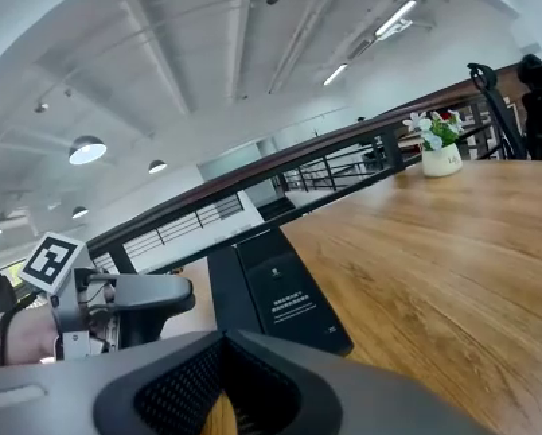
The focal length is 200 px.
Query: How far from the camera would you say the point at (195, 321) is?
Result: 306 millimetres
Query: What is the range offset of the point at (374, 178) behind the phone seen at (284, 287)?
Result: 642 millimetres
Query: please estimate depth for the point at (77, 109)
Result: 2326 millimetres
